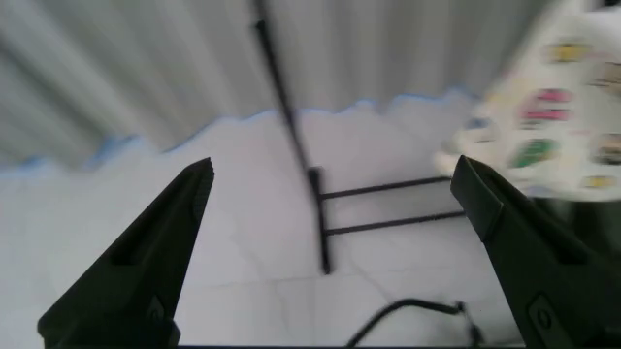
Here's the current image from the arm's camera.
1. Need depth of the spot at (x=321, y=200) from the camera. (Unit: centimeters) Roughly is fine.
About 113 cm.
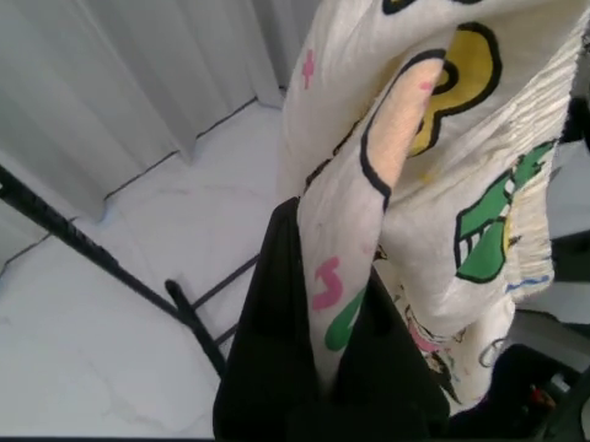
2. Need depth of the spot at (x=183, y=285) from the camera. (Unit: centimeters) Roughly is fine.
About 124 cm.
